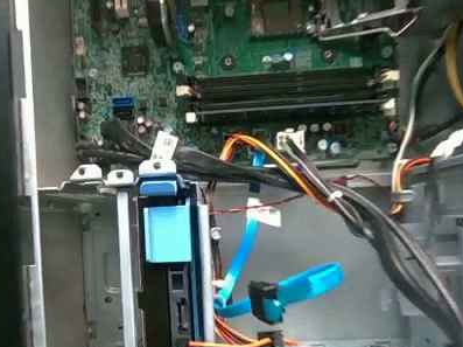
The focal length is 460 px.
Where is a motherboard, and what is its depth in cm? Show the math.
Location: (211, 36)
Opposite edges: (74, 50), (395, 50)
Size in pixels = 395 − 74 = 321 px
True size ≈ 24.3 cm
Distance from the camera = focal length × true size ÷ size in pixels = 460 × 24.3 ÷ 321 = 34.8 cm
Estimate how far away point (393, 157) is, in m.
0.345
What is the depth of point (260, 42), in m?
0.351
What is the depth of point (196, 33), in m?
0.355
